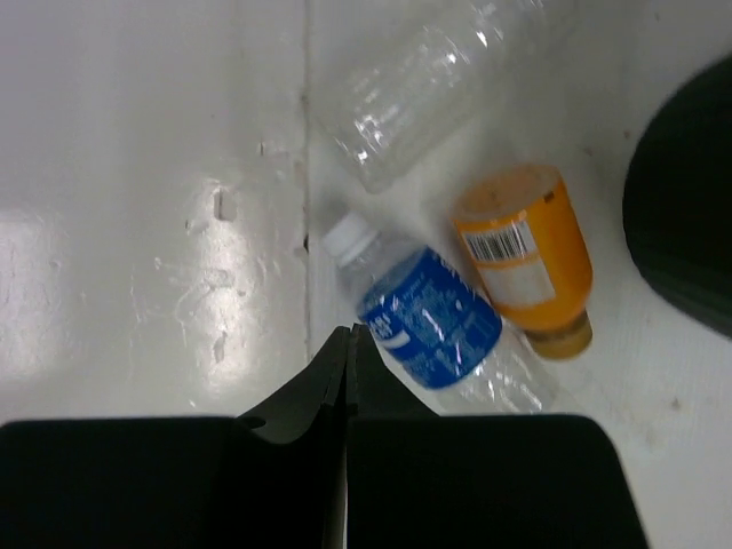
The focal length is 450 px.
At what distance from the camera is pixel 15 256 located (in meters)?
0.297

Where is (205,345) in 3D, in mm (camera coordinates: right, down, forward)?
(-113, 47, 313)

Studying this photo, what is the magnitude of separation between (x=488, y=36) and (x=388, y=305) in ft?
0.578

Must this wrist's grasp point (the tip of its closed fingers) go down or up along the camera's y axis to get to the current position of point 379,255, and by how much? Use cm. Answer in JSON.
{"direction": "up", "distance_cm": 3.3}

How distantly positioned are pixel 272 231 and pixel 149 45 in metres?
0.133

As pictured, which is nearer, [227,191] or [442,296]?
[442,296]

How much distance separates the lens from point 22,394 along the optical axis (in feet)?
1.047

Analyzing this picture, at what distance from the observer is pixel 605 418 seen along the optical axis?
13.13 inches

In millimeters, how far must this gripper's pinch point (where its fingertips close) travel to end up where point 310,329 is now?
170

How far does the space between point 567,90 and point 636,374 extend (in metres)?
0.206

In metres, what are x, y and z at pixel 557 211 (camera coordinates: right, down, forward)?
(0.098, -0.035, 0.234)

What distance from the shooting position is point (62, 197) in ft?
0.948

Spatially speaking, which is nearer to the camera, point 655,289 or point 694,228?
point 694,228

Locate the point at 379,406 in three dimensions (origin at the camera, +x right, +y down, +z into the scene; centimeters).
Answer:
(0.2, 2.3, 8.2)

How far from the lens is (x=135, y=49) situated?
271mm

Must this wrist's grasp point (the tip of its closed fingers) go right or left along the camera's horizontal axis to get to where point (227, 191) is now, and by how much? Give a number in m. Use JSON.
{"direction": "left", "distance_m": 0.086}

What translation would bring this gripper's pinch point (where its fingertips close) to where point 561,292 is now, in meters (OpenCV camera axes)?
(0.111, -0.011, 0.099)

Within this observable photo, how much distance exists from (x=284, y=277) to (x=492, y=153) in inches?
6.23

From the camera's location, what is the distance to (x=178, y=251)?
11.73 inches

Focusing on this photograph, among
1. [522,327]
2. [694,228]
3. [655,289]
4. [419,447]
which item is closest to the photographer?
[419,447]

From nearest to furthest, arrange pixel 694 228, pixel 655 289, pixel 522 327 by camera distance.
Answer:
pixel 694 228, pixel 522 327, pixel 655 289

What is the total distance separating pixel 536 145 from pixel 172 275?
254 millimetres

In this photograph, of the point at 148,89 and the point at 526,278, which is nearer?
the point at 526,278

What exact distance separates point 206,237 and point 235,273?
3.0 centimetres

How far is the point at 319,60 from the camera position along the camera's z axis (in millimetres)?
276

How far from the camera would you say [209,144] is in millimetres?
284

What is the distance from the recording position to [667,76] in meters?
0.282
